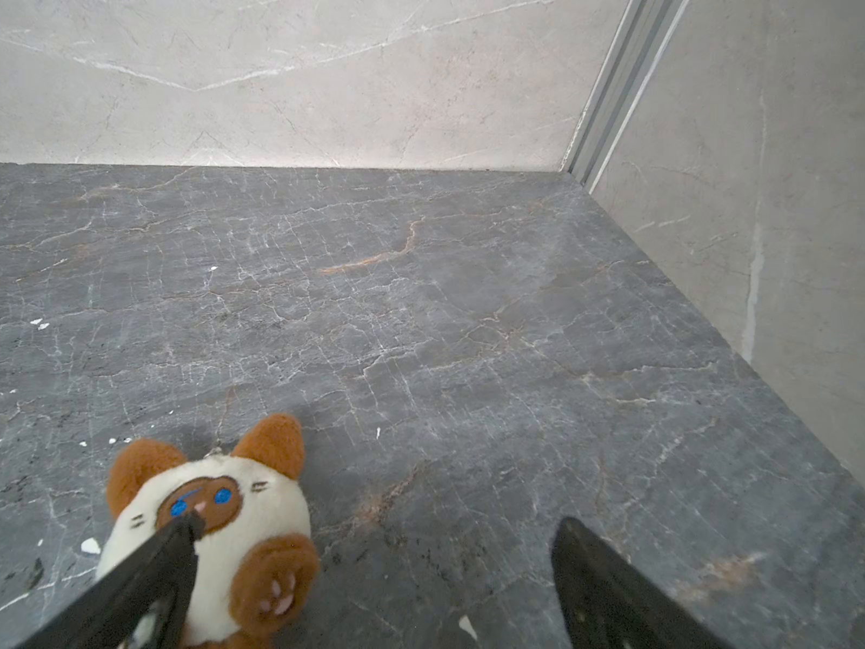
- gripper advance to level with the plush cat located at (244, 507): 29 millimeters
- lateral correction for the plush cat located at (244, 507): Left 53 millimeters
